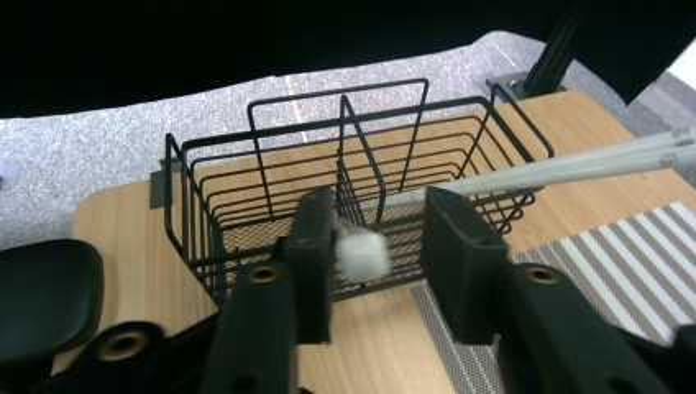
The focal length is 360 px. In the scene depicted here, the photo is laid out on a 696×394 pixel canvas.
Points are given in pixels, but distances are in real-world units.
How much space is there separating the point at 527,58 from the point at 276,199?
5.474ft

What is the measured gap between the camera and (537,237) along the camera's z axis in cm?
32.9

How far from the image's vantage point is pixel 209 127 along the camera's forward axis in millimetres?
1284

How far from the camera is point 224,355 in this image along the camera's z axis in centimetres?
5.1

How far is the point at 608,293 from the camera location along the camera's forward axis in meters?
0.30

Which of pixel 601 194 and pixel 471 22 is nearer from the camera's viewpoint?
pixel 601 194

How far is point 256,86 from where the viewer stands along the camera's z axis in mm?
1424

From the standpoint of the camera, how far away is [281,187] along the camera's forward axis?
0.35 meters

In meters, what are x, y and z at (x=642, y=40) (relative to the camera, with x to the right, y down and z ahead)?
(0.890, -0.471, 1.068)

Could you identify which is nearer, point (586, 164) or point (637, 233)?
point (586, 164)

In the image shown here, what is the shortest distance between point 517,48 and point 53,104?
1.80m

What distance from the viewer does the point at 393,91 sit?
1.42 m

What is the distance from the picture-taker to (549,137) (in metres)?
0.41

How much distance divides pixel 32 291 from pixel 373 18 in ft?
3.59

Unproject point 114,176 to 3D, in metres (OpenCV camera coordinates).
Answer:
(-0.752, -0.064, 1.143)

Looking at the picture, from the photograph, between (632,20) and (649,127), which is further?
(649,127)

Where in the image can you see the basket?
(247, 204)

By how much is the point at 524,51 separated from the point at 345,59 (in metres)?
0.96
